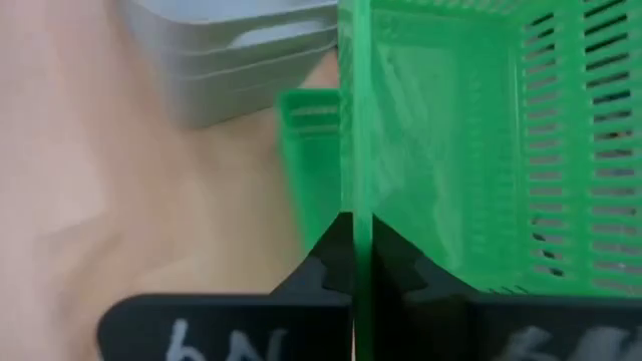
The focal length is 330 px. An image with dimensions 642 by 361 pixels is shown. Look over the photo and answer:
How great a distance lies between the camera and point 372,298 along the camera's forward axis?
0.254 ft

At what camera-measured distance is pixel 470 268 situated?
18.2cm

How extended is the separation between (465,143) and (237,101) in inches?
6.58

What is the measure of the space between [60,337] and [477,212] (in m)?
0.25

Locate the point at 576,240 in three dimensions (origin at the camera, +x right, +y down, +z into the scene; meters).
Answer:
(0.133, 0.030, 0.168)

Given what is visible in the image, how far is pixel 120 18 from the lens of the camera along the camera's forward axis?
26.5 cm

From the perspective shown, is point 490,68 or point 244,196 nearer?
point 490,68

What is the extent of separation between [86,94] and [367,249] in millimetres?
253

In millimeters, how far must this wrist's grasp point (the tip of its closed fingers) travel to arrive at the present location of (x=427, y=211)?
83

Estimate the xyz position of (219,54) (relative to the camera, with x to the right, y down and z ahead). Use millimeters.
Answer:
(-61, -75, 192)

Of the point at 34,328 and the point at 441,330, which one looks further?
the point at 34,328

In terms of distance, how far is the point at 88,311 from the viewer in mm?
196

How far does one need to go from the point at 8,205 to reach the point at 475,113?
286 millimetres

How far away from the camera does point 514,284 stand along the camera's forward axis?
18.6cm

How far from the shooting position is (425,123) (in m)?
0.18

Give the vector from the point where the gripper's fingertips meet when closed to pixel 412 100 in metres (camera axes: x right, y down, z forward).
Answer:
(0.039, -0.063, 0.067)

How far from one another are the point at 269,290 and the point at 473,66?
0.20m

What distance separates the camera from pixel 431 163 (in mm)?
179

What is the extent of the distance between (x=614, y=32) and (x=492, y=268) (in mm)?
130

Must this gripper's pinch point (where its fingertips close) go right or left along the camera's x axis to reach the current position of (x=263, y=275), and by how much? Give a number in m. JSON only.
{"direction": "left", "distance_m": 0.054}

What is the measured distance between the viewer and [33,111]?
0.22 metres

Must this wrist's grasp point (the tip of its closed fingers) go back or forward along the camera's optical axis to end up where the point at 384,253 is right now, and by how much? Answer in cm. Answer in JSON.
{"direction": "back", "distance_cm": 3.2}

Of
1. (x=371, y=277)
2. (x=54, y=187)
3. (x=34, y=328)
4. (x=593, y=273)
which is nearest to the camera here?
(x=371, y=277)

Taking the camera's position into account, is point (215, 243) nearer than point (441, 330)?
No

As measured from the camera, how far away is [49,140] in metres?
0.22

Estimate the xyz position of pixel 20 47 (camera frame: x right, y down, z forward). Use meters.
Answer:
(-0.214, -0.095, 0.229)

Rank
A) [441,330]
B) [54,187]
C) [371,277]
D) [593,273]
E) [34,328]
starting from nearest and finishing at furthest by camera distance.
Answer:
[441,330]
[371,277]
[593,273]
[34,328]
[54,187]
